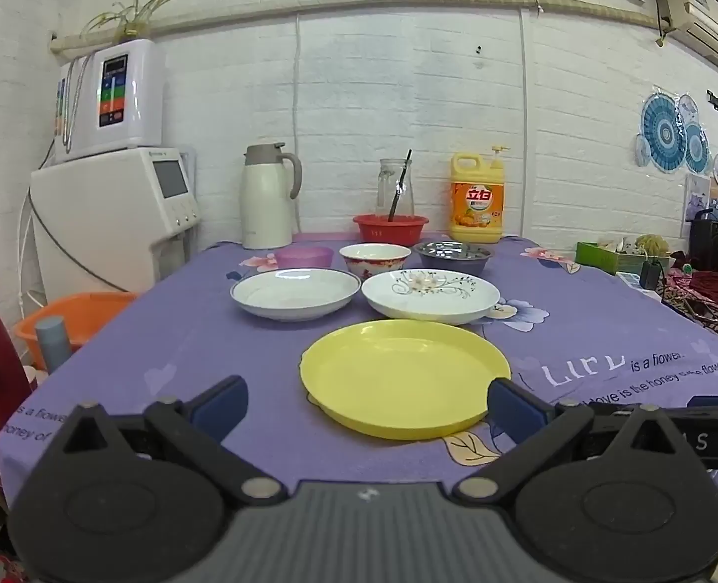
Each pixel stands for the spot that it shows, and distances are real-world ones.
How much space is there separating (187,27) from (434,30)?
2.340 ft

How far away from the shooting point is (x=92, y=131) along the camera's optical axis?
671mm

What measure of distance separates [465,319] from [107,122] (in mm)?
891

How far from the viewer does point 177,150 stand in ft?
2.864

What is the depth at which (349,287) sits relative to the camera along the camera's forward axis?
0.517 meters

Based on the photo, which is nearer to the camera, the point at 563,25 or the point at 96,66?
the point at 96,66

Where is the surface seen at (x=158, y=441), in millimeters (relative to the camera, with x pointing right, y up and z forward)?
(-52, -38, 79)

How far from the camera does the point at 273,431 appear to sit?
0.257m

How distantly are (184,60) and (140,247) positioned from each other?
561 millimetres

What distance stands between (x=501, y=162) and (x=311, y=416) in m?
0.869

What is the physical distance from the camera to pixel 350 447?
0.243m

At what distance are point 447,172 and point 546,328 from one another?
69.2 centimetres

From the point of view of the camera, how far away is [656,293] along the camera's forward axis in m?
0.706

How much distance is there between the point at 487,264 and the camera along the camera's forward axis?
706mm

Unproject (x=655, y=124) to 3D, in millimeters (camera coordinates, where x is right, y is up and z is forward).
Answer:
(1114, 635, 954)

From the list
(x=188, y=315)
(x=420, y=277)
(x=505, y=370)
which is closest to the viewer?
(x=505, y=370)

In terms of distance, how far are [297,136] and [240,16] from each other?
0.413 m

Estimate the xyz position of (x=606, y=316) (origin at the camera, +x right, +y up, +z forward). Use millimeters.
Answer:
(349, -35, 440)

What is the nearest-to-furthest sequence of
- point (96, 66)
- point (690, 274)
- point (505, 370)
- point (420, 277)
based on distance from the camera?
point (505, 370) < point (420, 277) < point (96, 66) < point (690, 274)

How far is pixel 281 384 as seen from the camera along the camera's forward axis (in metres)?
0.320

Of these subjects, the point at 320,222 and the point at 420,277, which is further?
the point at 320,222

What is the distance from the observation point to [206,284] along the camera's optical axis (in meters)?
0.599
